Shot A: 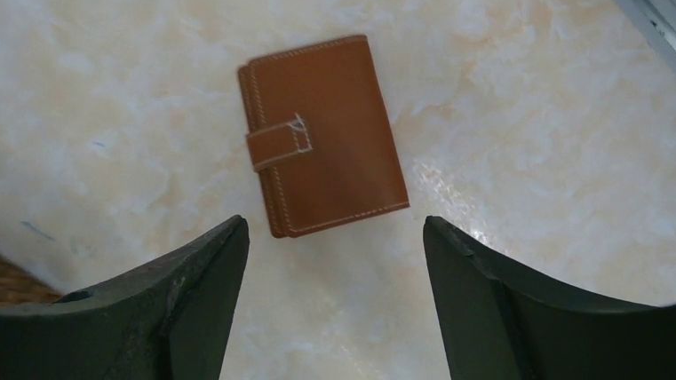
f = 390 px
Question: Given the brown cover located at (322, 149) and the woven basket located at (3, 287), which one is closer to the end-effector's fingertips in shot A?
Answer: the brown cover

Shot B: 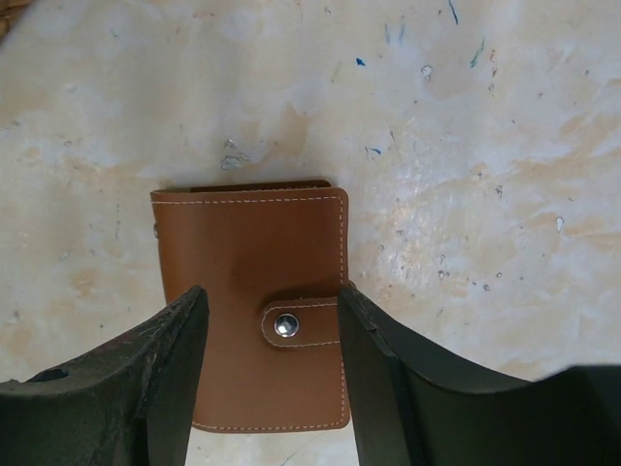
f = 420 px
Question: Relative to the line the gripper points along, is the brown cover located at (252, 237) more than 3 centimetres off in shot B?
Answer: no

